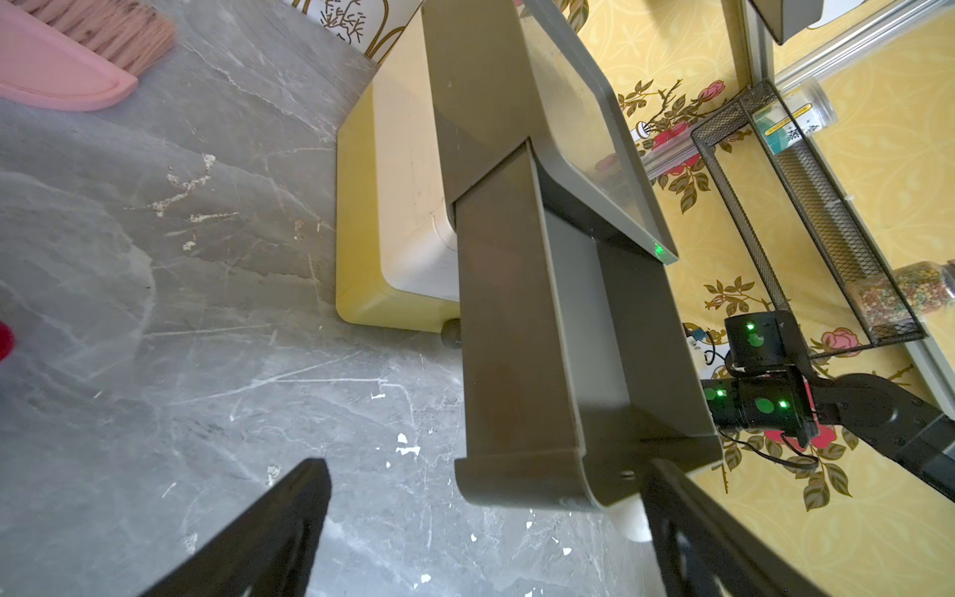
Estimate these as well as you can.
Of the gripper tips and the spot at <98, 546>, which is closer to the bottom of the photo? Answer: the spot at <98, 546>
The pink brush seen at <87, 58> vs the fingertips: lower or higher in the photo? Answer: higher
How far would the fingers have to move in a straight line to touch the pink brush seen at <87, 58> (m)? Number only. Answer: 0.329
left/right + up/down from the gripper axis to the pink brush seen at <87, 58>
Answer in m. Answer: left 0.247, then up 0.115
